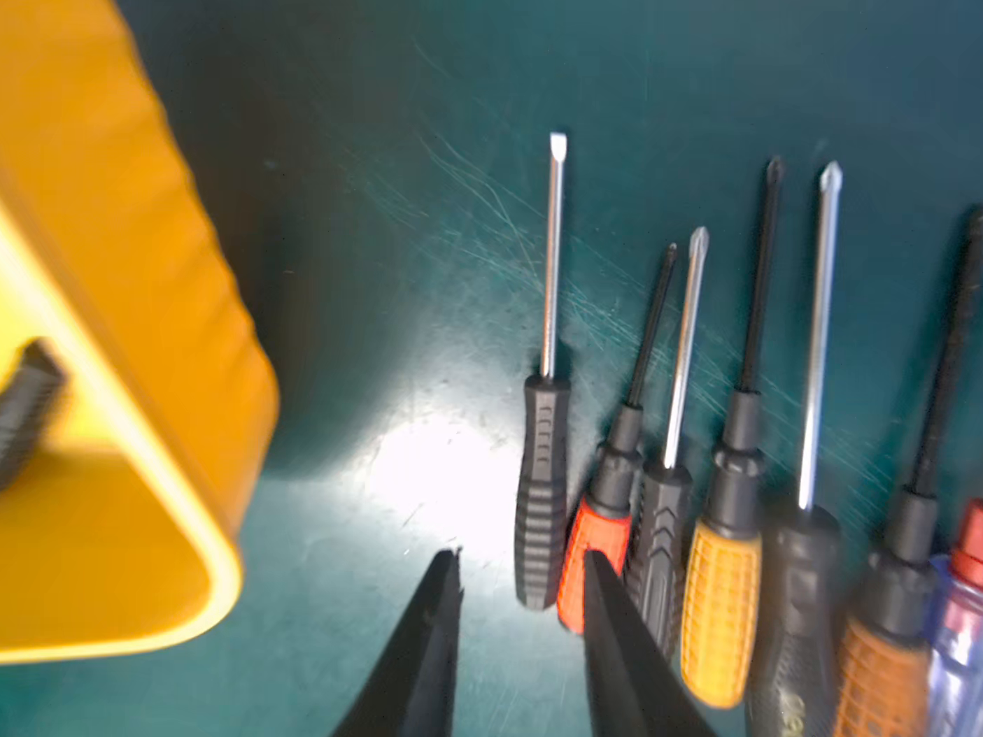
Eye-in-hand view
Suppose wrapping paper unrolled sideways across the frame reached the orange handle at (885, 698) first and the flat-blade screwdriver at (540, 508) second. Which edge, left or right, did it start at?
1: left 2: right
2
Turn this picture upside down. Is the orange handle at (885, 698) then on the right or left of the flat-blade screwdriver at (540, 508)?
1: right 2: left
2
If pixel rows were numbered from the bottom of the photo upward, which of the flat-blade screwdriver at (540, 508) or the orange handle at (885, 698) would sit on a higher-numbered row?
1: the flat-blade screwdriver 2: the orange handle
1
